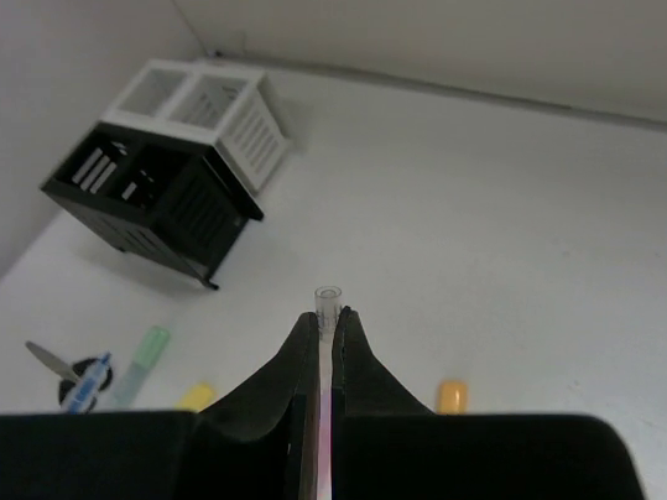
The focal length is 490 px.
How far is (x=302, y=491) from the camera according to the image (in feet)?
0.199

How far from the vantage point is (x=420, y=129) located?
600 mm

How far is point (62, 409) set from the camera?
541 mm

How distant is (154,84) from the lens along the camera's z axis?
61.7 cm

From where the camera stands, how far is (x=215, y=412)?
76 mm

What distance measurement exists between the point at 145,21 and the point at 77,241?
379mm

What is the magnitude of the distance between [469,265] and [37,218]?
2.103 feet

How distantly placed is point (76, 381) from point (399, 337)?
367mm

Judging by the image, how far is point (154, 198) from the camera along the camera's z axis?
1.839 feet

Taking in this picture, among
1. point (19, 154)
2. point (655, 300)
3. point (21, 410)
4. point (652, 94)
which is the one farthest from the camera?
point (19, 154)

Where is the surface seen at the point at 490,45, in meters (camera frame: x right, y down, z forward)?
(0.181, -0.235, 0.557)

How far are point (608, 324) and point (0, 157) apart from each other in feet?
2.537

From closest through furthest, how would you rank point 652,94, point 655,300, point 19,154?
1. point 655,300
2. point 652,94
3. point 19,154

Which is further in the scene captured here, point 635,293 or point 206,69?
point 206,69

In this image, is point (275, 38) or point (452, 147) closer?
point (452, 147)

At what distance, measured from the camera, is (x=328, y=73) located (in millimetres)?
728

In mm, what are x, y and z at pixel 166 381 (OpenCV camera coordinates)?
(-177, 140, 519)

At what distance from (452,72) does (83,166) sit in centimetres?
46.6

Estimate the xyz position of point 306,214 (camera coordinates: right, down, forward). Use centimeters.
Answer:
(-3.2, -4.2, 58.4)

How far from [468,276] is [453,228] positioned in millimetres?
60

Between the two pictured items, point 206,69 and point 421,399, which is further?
point 206,69

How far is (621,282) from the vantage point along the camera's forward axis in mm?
425

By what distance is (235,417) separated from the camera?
0.238 ft
